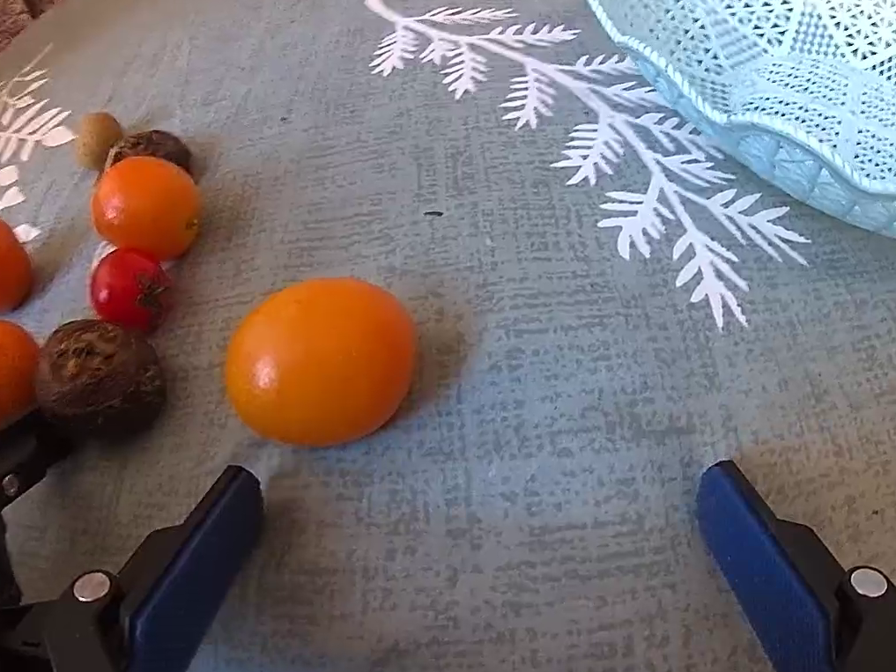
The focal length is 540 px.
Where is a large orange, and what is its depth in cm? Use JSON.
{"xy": [321, 360], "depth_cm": 10.5}
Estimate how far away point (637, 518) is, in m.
0.11
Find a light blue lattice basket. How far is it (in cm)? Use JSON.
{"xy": [878, 90], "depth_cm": 17.6}
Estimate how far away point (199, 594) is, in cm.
7.7
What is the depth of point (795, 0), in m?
0.20
